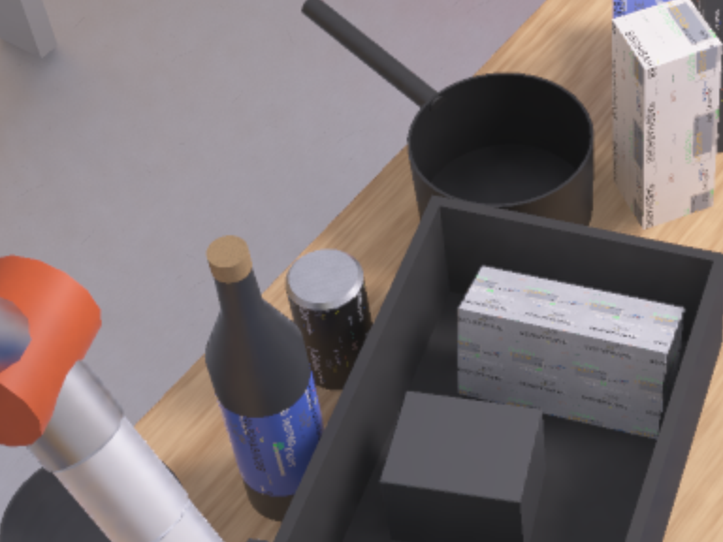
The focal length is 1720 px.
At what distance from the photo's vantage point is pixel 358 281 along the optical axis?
1.44m

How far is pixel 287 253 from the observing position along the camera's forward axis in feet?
8.96

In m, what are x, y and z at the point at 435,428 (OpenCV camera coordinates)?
(0.059, 0.125, 1.366)

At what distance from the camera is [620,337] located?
1.38 m

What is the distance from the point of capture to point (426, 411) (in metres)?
1.38

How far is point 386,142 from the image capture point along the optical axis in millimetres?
2863

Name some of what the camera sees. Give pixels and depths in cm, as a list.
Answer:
- can (330, 313): 142.7 cm
- box (569, 350): 140.1 cm

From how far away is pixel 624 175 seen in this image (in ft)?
5.23

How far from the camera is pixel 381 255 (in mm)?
1611

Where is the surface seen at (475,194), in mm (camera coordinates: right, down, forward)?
(109, -73, 1640)

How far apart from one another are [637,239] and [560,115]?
0.23 meters

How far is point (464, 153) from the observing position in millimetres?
1675
